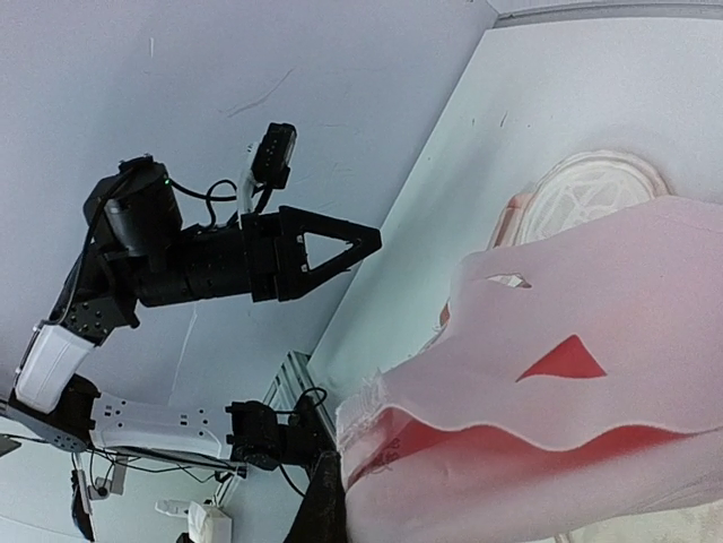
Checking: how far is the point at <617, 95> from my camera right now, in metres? 0.330 m
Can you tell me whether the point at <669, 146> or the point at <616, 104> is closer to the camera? the point at <669, 146>
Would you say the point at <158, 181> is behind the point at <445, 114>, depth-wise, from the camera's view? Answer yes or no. no
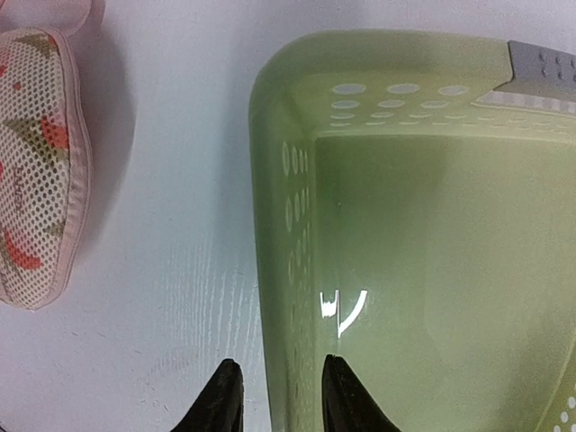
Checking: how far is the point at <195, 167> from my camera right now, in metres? 0.156 m
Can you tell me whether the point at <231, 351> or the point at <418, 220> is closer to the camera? the point at <418, 220>
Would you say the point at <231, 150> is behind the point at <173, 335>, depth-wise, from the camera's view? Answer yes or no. no
